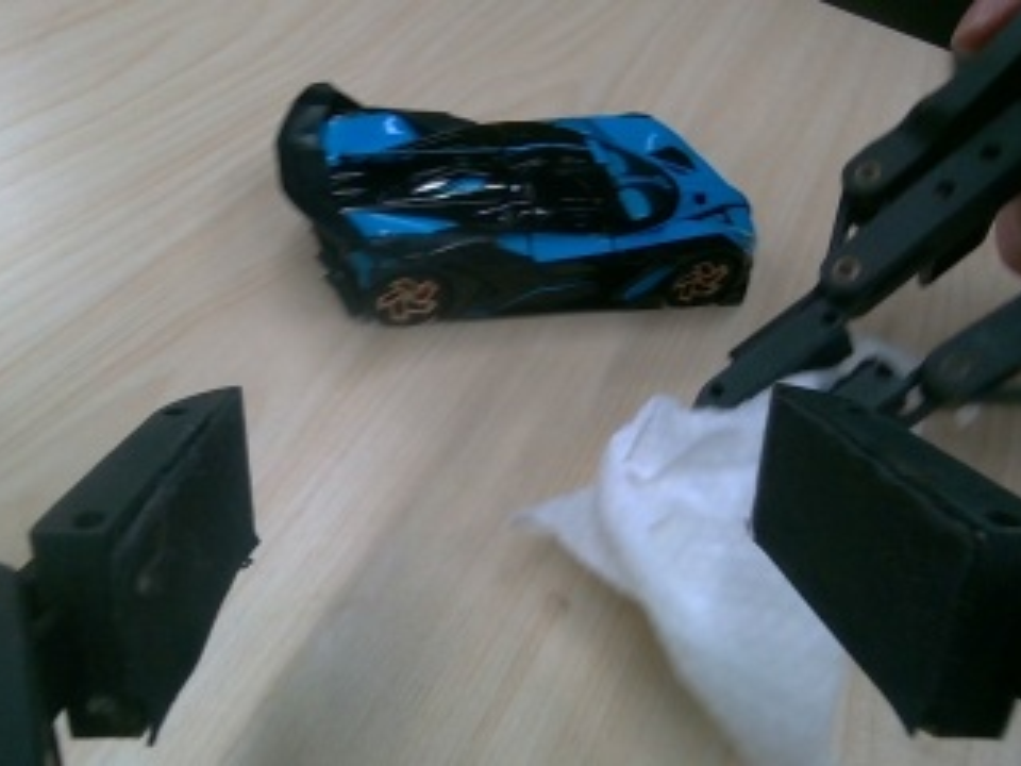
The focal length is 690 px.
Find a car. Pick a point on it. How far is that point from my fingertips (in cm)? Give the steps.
Where the fingertips would meet: at (494, 429), depth ≈ 11.4 cm
Car: at (486, 218), depth ≈ 18.6 cm
Forward = object depth - fingertip depth = 18.6 - 11.4 = 7.2 cm
Right of the fingertips ≈ 0.4 cm
Down from the fingertips ≈ -5.2 cm
Straight-line distance = √(forward² + right² + down²) = √(7.2² + 0.4² + (-5.2)²) = 8.9 cm
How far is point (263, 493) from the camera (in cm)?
15.9
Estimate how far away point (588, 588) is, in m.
0.16
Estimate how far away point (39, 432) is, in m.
0.16
